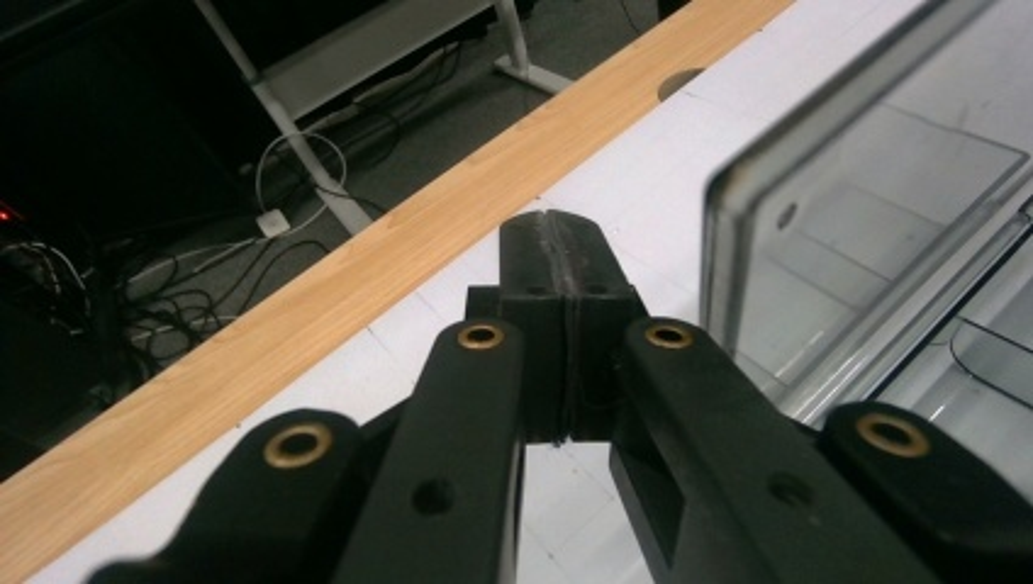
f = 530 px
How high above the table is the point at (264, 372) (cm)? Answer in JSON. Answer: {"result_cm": 0.0}
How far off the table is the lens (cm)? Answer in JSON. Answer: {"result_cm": 19.6}
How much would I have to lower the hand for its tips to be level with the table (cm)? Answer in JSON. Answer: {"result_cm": 12.1}
